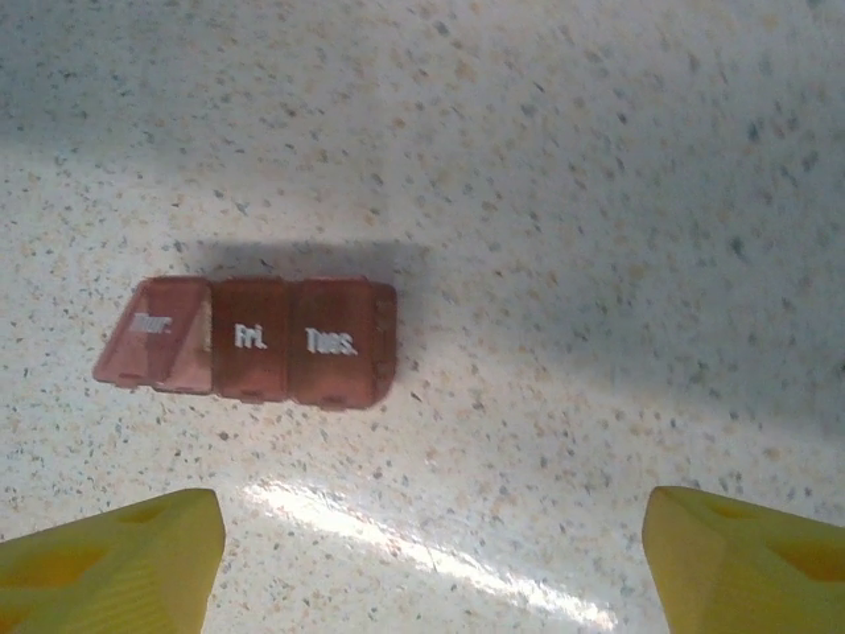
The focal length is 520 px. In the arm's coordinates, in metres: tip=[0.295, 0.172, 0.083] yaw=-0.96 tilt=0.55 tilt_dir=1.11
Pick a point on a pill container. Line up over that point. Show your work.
Pill container: pixel (251, 341)
Where the gripper would land: (496, 434)
Offset right in the image: about -0.073 m
Offset up in the image: about 0.030 m
Image right, in the arm's axes = (cos(yaw), sin(yaw)) = (cos(-0.96), sin(-0.96)) = (0.574, -0.819)
Image up, in the arm's axes = (-sin(yaw), cos(yaw)) = (0.819, 0.574)
Move = offset right * image right + offset up * image up = -0.073 * (0.574, -0.819) + 0.030 * (0.819, 0.574) = (-0.017, 0.077) m
Target = tip + move = (0.295, 0.172) + (-0.017, 0.077) = (0.278, 0.249) m
Length of the move = sqrt((-0.017)^2 + 0.077^2) = 0.079 m
Already lined up (within 0.02 m)? 0.079 >= 0.02, so no
